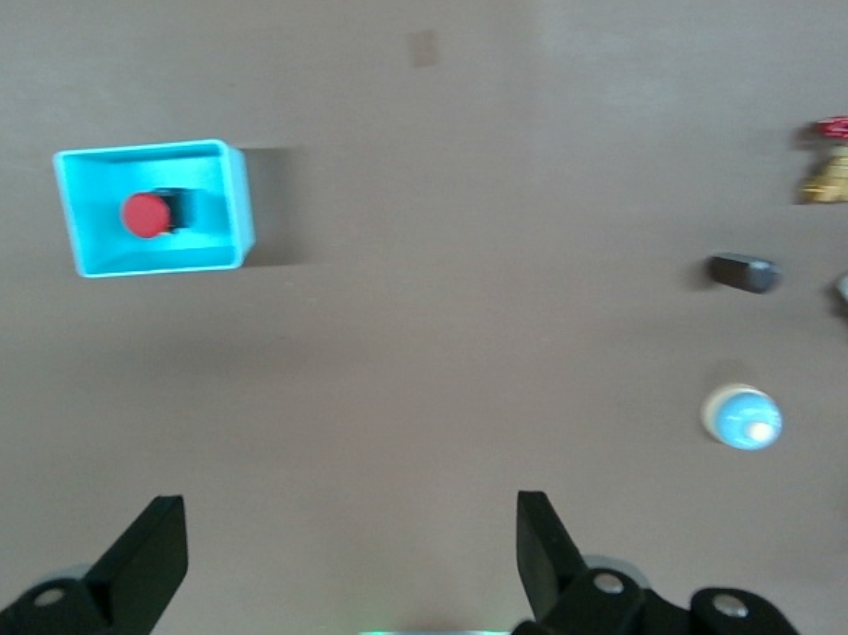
- left-right and up-down from the tool axis to the red button seen at (146, 212): 19.2 cm left, then 10.4 cm up.
- axial distance tip to the red button seen at (146, 212): 30.8 cm.
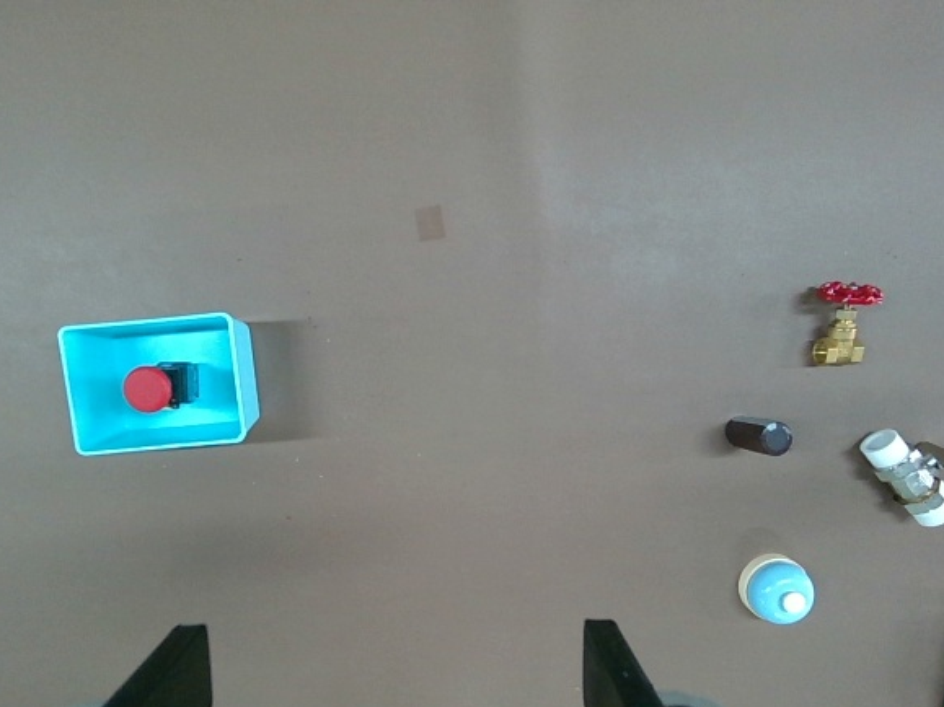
- left-right and up-down from the tool axis to the red button seen at (147, 386): 22.8 cm left, then 4.1 cm up.
- axial distance tip to the red button seen at (147, 386): 35.0 cm.
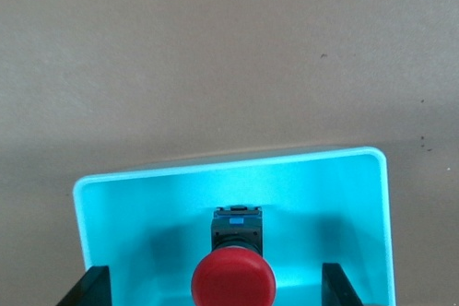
- left-right and up-down from the tool axis to the blue tray seen at (144, 220): 5.1 cm left, then 0.4 cm up.
- axial distance tip to the blue tray seen at (144, 220): 6.3 cm.
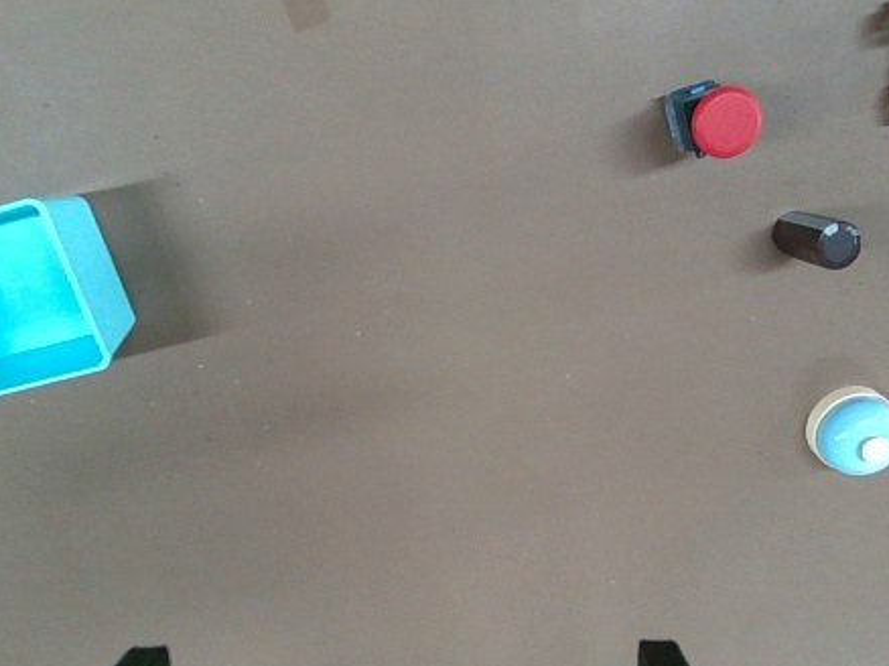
- left-right and up-down from the tool axis to the red button seen at (729, 116): 15.9 cm right, then 17.5 cm up.
- axial distance tip to the red button seen at (729, 116): 28.6 cm.
